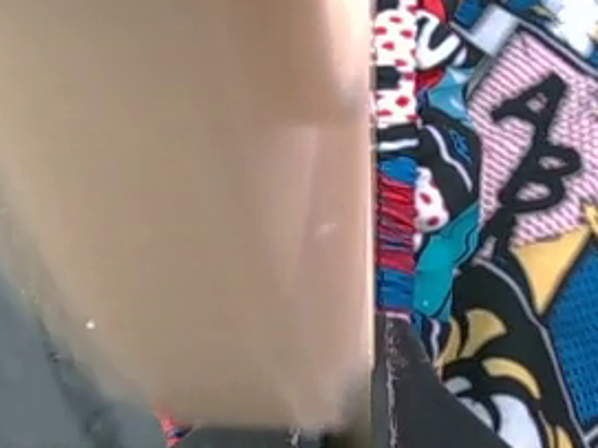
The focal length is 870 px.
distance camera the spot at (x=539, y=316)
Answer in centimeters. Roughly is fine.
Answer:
36 centimeters or so.
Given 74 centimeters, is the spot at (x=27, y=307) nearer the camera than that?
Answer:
Yes.
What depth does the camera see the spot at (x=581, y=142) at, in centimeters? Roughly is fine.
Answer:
37 centimeters, roughly.
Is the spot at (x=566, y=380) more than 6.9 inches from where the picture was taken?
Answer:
Yes.
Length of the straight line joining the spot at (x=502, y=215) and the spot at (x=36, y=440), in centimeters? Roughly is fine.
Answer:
Best guess: 24 centimeters.
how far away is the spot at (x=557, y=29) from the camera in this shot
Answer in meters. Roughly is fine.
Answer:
Around 0.37 meters.
